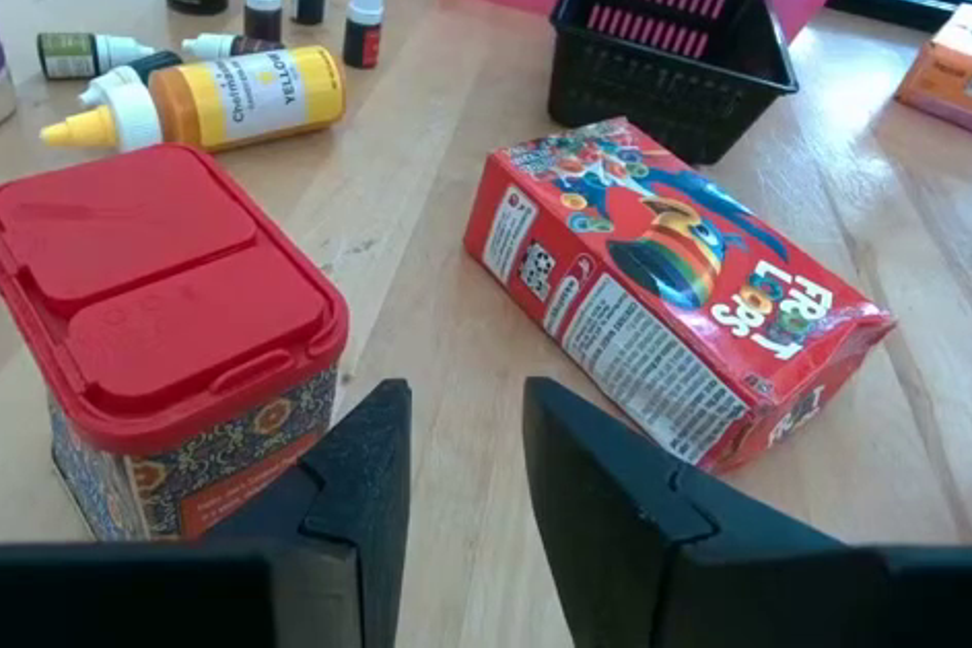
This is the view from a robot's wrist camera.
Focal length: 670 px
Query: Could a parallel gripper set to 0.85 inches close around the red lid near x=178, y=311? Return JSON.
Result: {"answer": false}
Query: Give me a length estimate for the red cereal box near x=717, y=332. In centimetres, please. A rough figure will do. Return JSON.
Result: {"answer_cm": 13}
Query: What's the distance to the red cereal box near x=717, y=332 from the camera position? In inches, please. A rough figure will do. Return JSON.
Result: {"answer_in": 7}
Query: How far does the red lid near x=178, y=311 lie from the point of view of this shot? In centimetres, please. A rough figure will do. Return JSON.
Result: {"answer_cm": 11}
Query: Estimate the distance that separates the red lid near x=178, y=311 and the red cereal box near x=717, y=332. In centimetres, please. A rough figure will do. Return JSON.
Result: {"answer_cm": 15}
